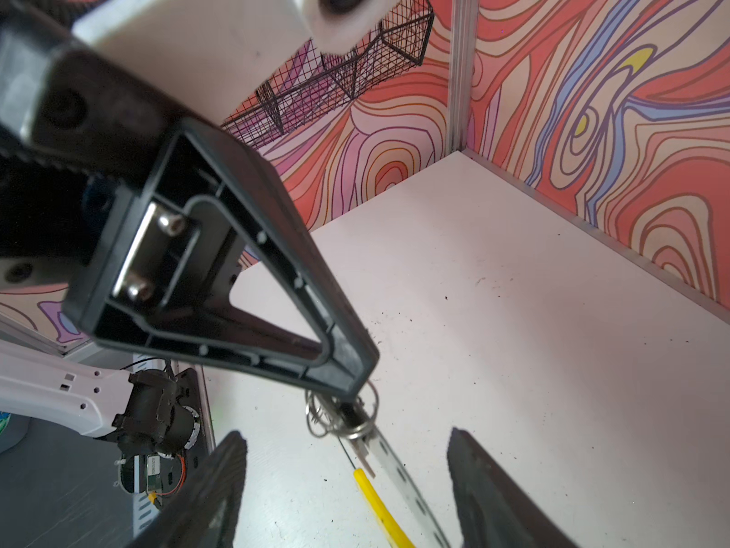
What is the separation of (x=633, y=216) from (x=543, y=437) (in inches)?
14.80

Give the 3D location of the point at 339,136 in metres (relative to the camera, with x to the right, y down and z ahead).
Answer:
(-0.058, -0.273, 0.649)

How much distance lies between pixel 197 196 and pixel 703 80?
0.590 m

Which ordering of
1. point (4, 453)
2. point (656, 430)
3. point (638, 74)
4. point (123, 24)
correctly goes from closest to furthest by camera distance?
1. point (123, 24)
2. point (656, 430)
3. point (638, 74)
4. point (4, 453)

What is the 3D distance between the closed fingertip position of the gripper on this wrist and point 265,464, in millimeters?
416

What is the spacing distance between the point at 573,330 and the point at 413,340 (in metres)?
0.233

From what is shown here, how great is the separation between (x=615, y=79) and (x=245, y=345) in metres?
0.624

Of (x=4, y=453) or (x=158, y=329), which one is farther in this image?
(x=4, y=453)

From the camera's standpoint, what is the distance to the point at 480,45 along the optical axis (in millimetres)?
639

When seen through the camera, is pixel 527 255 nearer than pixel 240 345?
No

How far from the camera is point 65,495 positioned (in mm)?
435

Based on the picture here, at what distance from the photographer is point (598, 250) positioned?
548mm

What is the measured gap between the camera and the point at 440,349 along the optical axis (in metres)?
0.489

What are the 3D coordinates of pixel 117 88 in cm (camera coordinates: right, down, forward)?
(-5.3, -3.7, 6.2)

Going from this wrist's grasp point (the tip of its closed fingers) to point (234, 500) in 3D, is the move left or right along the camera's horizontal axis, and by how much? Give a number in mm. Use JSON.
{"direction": "left", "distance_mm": 28}

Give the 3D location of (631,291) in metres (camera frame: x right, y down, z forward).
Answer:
(0.404, 0.025, 0.500)

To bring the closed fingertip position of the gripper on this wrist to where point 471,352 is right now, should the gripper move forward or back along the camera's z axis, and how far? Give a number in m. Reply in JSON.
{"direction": "forward", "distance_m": 0.386}

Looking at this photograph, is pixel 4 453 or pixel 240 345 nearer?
pixel 240 345

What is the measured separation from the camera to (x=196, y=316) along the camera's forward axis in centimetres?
9.8

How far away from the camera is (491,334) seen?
0.492 meters

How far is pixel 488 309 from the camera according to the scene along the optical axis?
1.695 feet

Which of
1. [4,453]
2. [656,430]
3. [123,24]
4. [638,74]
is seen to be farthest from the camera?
[4,453]

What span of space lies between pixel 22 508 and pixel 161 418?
0.320 metres

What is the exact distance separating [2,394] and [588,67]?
828 millimetres

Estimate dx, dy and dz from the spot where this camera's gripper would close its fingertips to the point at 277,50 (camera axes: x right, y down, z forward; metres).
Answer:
(-0.020, -0.117, 0.002)

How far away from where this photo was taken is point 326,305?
0.086 m

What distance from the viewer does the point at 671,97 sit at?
434mm
